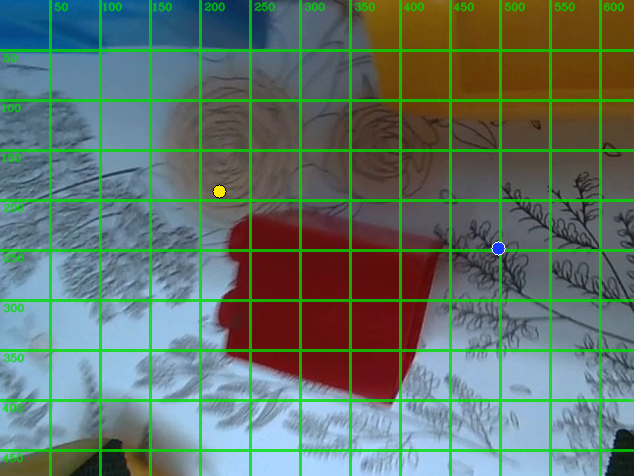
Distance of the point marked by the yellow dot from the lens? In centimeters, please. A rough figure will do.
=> 14 centimetres
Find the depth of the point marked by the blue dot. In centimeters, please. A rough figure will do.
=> 12 centimetres
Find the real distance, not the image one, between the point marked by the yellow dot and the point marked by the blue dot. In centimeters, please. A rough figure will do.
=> 8 centimetres
